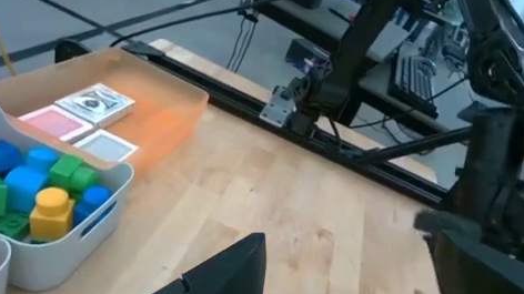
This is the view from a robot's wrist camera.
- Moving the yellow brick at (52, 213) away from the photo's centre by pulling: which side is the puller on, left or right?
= left
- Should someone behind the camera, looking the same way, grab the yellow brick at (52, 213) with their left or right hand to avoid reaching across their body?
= left
